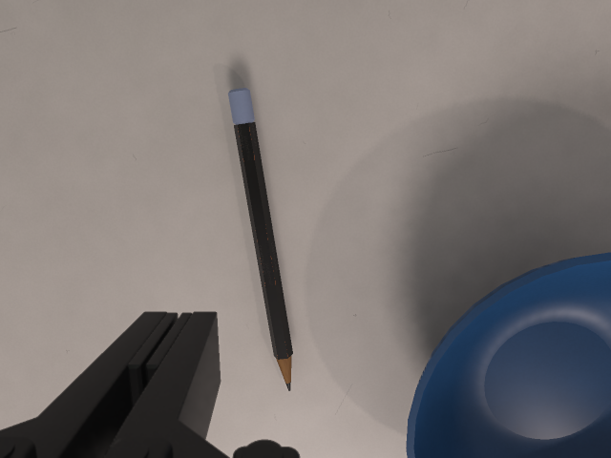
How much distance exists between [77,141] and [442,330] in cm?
18.1

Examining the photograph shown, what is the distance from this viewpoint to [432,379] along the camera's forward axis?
19.0 cm

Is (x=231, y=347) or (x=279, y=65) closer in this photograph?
(x=279, y=65)

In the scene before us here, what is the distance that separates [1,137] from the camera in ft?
0.645

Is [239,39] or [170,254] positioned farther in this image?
[170,254]

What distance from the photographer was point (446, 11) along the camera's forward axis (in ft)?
0.595

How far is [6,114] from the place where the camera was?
0.194 m

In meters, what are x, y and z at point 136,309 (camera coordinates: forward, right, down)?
(0.212, -0.078, 0.037)

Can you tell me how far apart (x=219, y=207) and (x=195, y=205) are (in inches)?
0.41

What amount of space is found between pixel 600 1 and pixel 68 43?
0.212m

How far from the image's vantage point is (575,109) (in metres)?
0.188

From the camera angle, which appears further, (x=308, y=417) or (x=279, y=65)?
(x=308, y=417)

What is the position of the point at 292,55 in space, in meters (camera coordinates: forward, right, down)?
(0.186, -0.005, -0.070)

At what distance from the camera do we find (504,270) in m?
0.204

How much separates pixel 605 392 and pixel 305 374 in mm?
139

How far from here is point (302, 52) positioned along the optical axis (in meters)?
0.186

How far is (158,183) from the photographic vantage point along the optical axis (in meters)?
0.199

